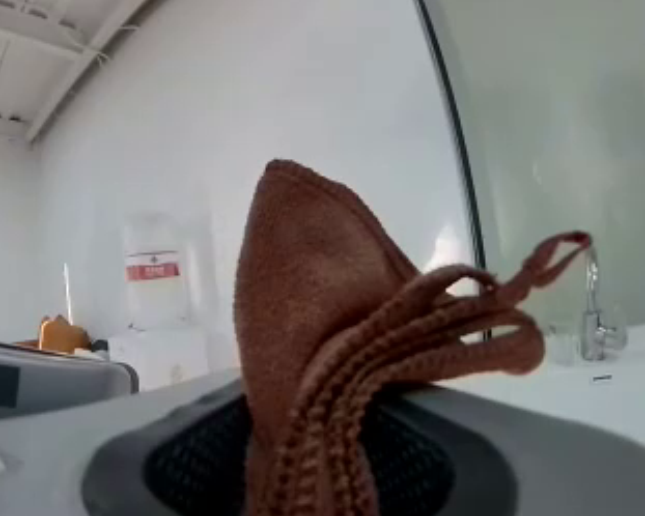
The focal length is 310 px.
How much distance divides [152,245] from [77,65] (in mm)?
2114

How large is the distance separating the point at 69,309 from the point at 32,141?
92.24 inches

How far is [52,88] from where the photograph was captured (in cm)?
216.4

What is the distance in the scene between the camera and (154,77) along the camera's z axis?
149.2cm

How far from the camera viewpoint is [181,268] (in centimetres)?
123.4

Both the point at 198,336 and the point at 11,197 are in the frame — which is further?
the point at 11,197

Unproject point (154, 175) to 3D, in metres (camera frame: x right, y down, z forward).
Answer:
(-0.890, -0.427, 1.478)

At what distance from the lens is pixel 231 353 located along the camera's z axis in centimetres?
123.8

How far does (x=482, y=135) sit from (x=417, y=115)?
24.2cm

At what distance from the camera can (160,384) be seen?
1.042m

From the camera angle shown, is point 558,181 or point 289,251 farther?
point 558,181

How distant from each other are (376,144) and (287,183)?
0.885 meters

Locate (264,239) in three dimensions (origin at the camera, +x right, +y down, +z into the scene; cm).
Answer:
(-1.8, -0.6, 9.7)

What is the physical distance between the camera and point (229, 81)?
119.7 centimetres

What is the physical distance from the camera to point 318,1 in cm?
96.7

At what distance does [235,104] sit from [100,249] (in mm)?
1447

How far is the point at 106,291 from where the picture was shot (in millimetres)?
1800

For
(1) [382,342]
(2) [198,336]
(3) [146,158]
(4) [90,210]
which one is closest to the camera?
(1) [382,342]

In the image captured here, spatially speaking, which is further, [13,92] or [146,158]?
[13,92]

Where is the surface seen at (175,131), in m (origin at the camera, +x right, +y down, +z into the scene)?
(-0.741, -0.629, 1.387)

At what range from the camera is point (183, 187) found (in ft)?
4.438

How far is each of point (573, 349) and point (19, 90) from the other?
434.7 centimetres

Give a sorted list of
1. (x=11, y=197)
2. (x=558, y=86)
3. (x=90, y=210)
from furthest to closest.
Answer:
(x=11, y=197), (x=90, y=210), (x=558, y=86)
